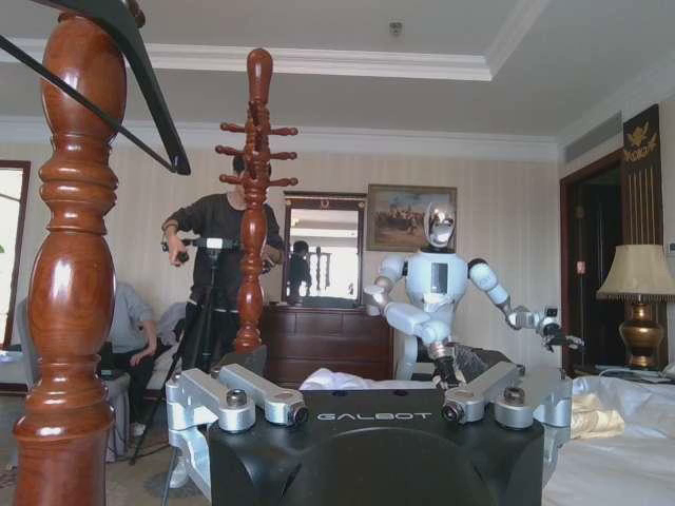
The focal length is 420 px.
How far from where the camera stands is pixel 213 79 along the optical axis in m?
3.015

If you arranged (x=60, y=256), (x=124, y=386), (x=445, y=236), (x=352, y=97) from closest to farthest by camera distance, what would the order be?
1. (x=60, y=256)
2. (x=445, y=236)
3. (x=124, y=386)
4. (x=352, y=97)

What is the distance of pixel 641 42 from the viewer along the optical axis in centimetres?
245.4

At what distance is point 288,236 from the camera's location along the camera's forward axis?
373.8 cm

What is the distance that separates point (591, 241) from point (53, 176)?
407.8 cm

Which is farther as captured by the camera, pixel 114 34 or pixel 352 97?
pixel 352 97

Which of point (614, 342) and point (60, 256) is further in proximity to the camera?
point (614, 342)

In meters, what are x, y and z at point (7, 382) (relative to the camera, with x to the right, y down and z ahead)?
(-2.328, 0.864, 2.880)

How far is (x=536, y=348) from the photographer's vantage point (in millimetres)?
3711

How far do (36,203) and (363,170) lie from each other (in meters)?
3.035

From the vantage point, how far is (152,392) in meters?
3.049

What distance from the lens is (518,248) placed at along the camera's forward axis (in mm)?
3792

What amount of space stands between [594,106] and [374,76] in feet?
5.908

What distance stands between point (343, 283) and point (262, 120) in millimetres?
2441

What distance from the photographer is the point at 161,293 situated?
3686 mm

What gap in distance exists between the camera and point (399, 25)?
2536mm

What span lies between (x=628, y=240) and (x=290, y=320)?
2.498 metres

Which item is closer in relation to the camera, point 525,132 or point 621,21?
point 621,21

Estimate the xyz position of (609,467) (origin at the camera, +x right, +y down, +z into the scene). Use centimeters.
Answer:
(58.1, 45.2, 89.2)

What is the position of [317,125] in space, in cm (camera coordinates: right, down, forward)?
(-20.3, -120.6, 376.4)

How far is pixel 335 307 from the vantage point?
138.50 inches

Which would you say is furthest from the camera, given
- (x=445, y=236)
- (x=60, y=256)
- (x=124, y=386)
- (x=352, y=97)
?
(x=352, y=97)

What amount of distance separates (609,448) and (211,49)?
3.062 metres
